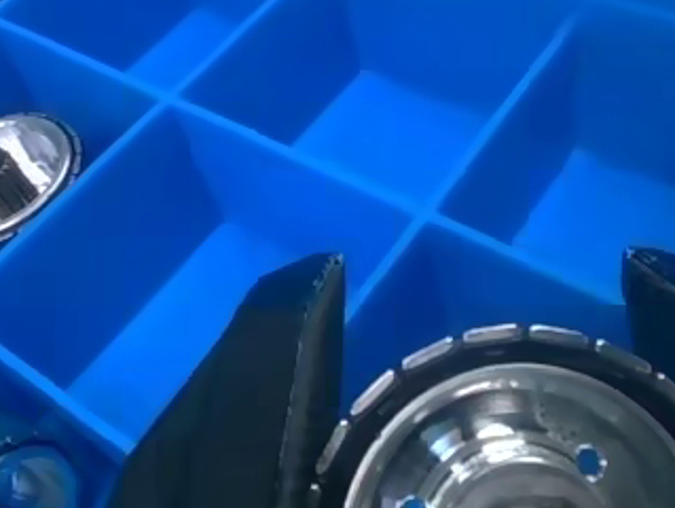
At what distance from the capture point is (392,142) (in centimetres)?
17.9

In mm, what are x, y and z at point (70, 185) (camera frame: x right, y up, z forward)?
(-52, 14, 165)

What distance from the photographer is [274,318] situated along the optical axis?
3.48 inches

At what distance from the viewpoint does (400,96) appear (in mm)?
186

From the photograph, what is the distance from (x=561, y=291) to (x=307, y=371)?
48 mm

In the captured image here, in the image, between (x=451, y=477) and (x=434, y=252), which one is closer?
(x=451, y=477)

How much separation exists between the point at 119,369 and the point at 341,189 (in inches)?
2.26

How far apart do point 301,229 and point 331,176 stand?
0.072 ft

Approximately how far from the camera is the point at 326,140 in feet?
0.602

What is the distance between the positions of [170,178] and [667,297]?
0.331 ft

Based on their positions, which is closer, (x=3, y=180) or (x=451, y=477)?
(x=451, y=477)

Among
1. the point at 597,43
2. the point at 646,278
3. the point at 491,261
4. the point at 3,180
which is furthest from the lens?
the point at 3,180

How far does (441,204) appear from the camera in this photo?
0.424 ft

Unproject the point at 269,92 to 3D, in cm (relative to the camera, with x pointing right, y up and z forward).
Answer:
(-1.4, 3.4, 17.3)

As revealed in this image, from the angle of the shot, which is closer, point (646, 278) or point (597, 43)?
point (646, 278)

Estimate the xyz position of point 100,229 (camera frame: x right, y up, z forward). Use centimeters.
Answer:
(-4.3, 0.5, 15.5)

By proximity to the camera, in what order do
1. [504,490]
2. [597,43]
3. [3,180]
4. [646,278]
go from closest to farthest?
[504,490] → [646,278] → [597,43] → [3,180]

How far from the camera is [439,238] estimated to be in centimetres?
12.8

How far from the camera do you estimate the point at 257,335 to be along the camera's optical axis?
0.283 ft

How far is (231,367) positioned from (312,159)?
64 mm

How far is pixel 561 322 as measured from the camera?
120 millimetres

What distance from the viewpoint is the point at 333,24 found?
18.0 cm
